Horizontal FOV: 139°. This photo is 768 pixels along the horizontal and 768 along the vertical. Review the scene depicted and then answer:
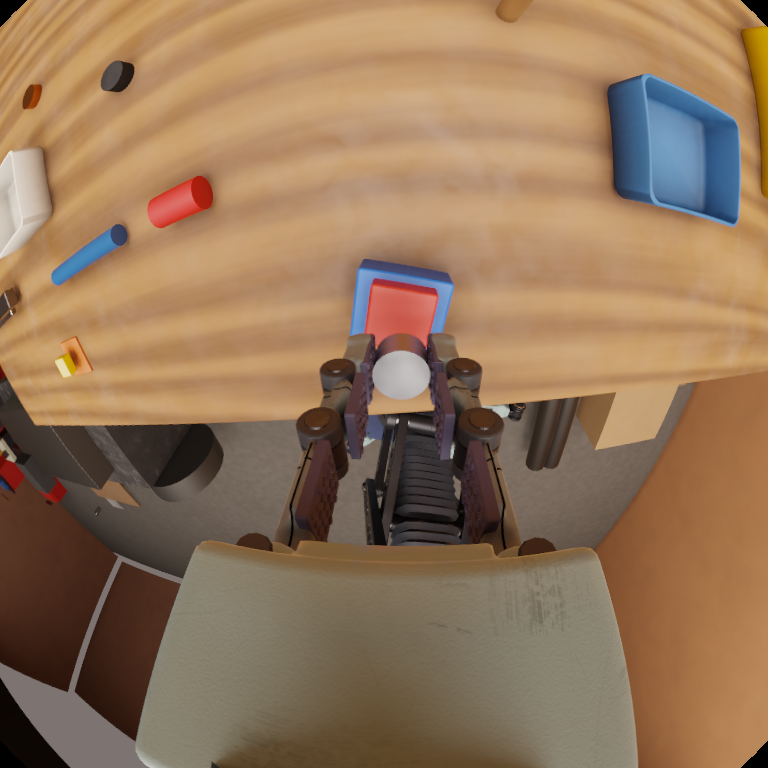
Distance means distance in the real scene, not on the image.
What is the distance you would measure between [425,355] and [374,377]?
0.083 feet

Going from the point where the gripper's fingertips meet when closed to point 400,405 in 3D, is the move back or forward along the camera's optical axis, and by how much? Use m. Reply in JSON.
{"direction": "forward", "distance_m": 0.135}

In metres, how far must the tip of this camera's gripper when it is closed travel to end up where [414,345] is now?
0.014

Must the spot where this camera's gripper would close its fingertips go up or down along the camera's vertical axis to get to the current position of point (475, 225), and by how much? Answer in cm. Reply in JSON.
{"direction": "up", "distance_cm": 10.0}

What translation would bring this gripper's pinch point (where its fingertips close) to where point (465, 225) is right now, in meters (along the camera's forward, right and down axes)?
(0.045, 0.046, -0.100)

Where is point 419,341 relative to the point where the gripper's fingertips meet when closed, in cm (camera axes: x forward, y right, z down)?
(0.8, 0.9, -1.6)

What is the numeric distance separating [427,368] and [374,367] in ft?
0.077

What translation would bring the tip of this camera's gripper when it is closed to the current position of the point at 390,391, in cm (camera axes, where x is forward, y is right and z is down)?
(0.7, -0.5, 0.8)

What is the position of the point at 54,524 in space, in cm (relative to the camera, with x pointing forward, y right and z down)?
(298.1, -586.5, 250.1)

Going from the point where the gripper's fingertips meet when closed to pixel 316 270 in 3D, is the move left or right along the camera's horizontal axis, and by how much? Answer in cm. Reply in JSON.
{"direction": "left", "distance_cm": 5.5}

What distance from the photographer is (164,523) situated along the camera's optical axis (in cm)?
248.4

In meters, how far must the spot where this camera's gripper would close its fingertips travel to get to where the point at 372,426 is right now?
0.934

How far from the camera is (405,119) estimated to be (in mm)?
146

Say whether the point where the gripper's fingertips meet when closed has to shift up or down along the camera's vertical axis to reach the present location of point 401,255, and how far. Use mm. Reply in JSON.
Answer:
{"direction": "up", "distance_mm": 82}

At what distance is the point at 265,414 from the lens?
0.954 ft

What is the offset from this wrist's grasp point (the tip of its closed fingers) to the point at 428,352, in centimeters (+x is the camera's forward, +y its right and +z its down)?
(0.4, 1.3, -1.0)

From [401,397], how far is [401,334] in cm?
3.0

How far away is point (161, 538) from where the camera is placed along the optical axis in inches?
110.17

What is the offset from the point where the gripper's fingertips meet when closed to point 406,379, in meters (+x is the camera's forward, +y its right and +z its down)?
(0.003, 0.003, 0.003)

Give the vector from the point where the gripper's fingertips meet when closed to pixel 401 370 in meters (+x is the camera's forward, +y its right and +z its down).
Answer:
(0.000, 0.000, -0.001)
